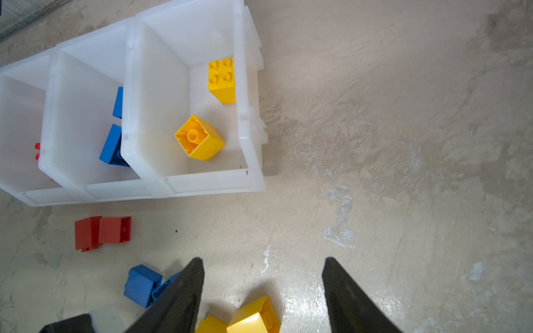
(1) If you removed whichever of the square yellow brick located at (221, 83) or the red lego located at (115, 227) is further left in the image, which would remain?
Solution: the square yellow brick
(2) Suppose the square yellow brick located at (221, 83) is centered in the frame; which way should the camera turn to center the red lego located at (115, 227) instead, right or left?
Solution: left
